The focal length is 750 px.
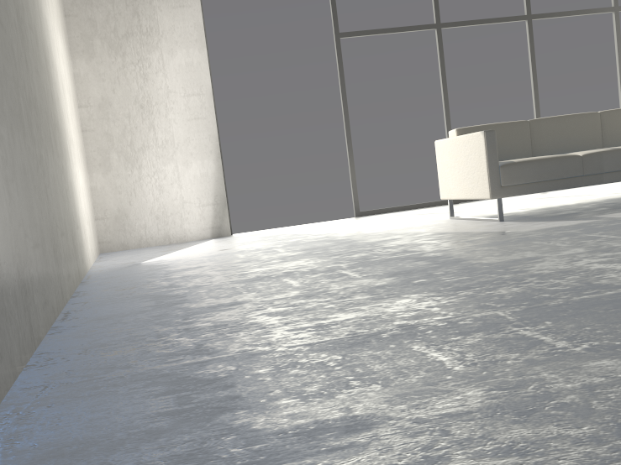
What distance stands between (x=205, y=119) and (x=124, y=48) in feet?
3.08

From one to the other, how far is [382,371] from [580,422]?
1.62 feet

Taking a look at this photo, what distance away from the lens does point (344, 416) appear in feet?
4.31

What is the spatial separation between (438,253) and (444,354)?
6.28 feet

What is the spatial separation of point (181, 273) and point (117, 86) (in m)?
3.08

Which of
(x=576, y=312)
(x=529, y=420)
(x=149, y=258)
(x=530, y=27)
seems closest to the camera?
(x=529, y=420)

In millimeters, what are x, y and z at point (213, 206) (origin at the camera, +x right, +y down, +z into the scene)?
(-895, -234, 6804)

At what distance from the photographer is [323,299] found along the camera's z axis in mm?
2622

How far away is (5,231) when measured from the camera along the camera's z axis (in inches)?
81.1

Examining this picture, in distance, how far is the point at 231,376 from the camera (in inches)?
66.3

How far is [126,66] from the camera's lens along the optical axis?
6.58 metres

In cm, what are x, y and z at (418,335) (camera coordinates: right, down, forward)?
(27, 26, 189)

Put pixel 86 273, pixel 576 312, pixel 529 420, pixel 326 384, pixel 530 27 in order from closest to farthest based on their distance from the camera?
1. pixel 529 420
2. pixel 326 384
3. pixel 576 312
4. pixel 86 273
5. pixel 530 27

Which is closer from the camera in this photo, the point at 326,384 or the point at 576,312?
the point at 326,384

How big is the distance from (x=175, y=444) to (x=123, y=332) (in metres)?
1.22

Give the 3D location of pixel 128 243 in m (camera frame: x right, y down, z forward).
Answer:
(-1.65, 0.10, 6.64)

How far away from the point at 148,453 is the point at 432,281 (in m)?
1.68

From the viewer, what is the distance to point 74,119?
576 cm

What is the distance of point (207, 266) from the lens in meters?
4.28

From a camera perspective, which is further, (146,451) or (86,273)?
(86,273)

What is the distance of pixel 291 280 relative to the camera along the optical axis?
322cm

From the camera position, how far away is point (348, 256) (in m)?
3.91

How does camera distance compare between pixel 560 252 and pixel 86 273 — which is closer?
pixel 560 252
